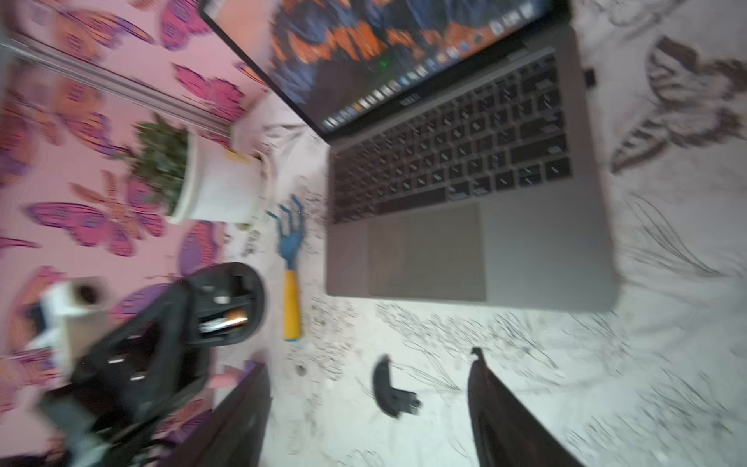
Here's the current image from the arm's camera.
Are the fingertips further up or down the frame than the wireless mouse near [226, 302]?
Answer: Down
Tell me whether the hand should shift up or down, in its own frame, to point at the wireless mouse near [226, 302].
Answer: Down
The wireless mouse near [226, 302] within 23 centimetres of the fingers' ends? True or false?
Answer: True
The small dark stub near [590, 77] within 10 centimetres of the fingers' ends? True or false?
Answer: False
